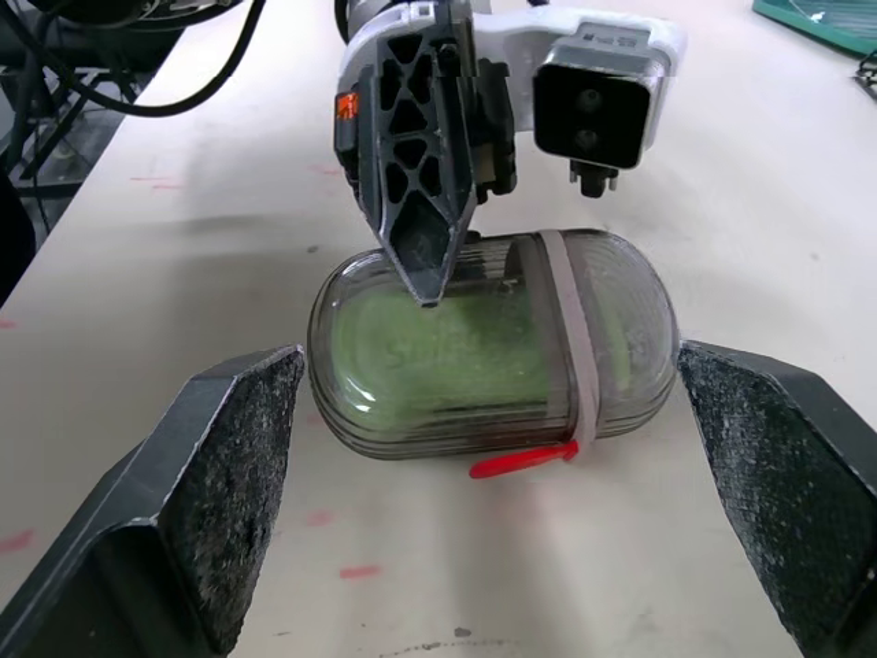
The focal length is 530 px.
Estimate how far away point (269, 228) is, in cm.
25.4
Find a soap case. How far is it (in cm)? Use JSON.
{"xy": [451, 358], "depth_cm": 14.9}
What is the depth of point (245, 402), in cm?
7.6
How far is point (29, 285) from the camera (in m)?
0.220
